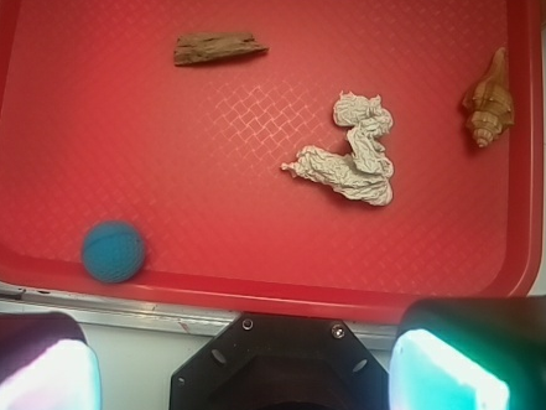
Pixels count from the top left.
[request] Supposing the image were spun a quarter turn four times, would the tan spiral seashell lie to the left or right of the dimpled blue ball?
[reply] right
[request] With sorted(objs, key=lambda o: -o.x), would the crumpled white tissue appear before or after a detection at the image's centre column?
[reply] before
[request] If the photo were rotated 180 degrees, would the crumpled white tissue be to the right or left of the wood chip near (218, 50)?
[reply] left
[request] If the arm adds an item to the left end of the row formed by the tan spiral seashell and the dimpled blue ball, which one does it go next to, the dimpled blue ball or the tan spiral seashell?
[reply] the dimpled blue ball
